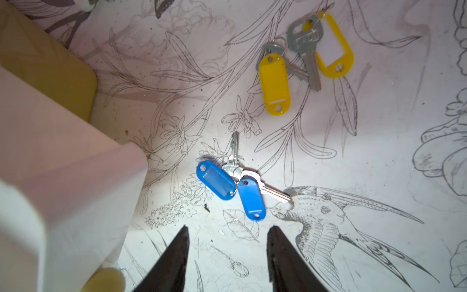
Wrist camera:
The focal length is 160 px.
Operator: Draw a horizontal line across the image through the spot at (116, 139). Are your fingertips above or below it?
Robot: below
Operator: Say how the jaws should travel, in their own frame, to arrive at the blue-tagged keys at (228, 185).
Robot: left 0.2 cm / down 2.7 cm / forward 7.4 cm
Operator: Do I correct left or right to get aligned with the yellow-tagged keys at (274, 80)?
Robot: right
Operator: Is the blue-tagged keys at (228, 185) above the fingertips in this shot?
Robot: yes
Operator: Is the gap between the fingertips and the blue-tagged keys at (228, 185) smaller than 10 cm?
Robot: yes
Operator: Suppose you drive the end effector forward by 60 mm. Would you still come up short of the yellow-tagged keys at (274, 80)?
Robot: yes
